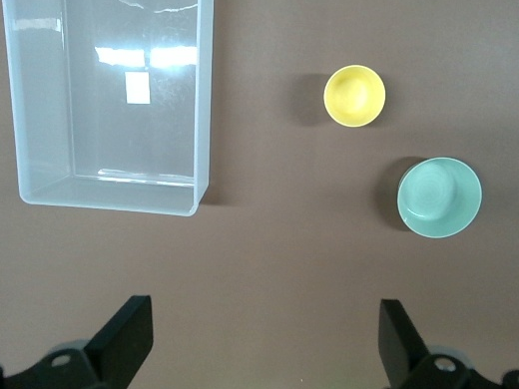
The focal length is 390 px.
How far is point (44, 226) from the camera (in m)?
0.628
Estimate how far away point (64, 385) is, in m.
0.093
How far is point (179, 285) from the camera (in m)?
0.642
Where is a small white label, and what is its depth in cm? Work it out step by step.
Pixel: (138, 80)
Edge pixels: (136, 72), (138, 103)
Size in pixels = √((138 - 136)² + (103 - 72)²) = 31 px
Actual size ≈ 4.5 cm
Depth = focal length × actual size / size in pixels = 390 × 4.5 / 31 = 56.6 cm
